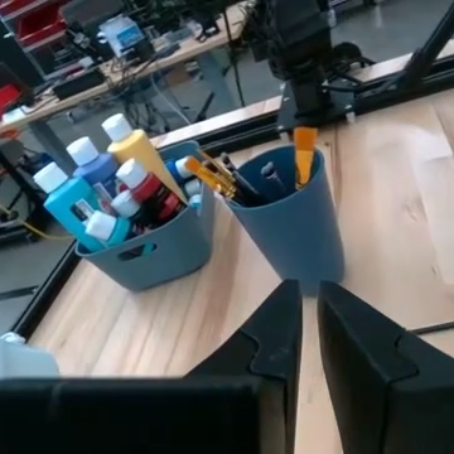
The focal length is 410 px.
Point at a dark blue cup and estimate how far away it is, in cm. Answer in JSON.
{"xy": [290, 226], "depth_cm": 31.3}
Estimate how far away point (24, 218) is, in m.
2.718
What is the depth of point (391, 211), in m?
0.431
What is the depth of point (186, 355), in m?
0.383
